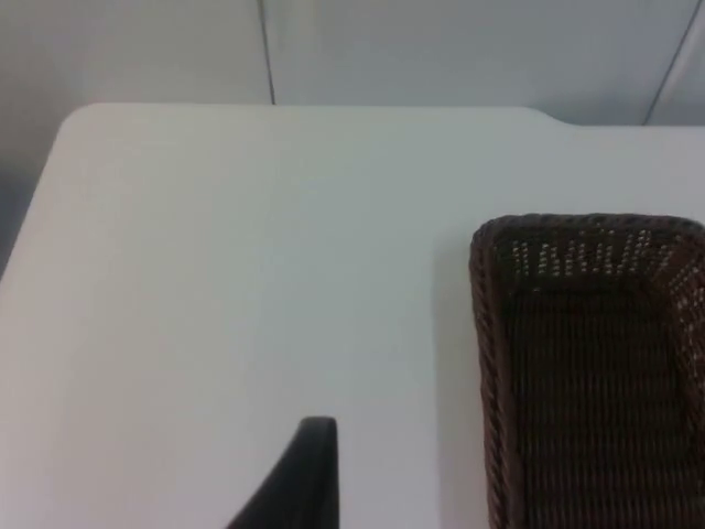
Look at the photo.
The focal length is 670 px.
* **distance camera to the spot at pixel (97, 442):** 19in
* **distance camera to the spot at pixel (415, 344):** 21in
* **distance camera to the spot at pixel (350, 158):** 26in
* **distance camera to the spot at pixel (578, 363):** 21in
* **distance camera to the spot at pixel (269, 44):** 25in
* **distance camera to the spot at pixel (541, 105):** 28in
